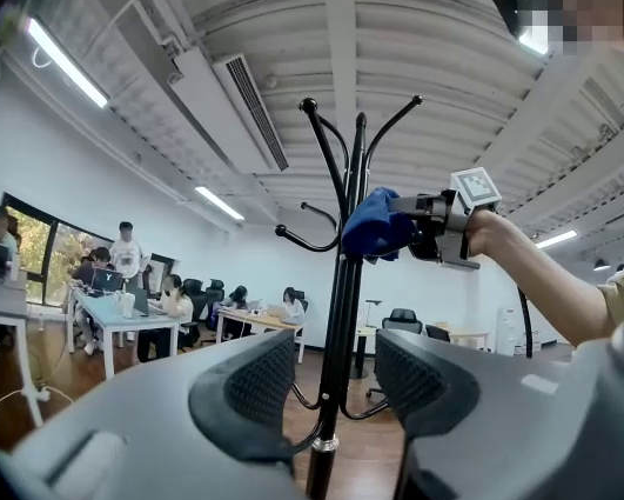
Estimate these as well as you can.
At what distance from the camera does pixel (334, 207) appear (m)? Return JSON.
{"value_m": 3.54}
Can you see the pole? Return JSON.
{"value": true}
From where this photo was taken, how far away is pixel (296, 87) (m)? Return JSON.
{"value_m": 1.30}
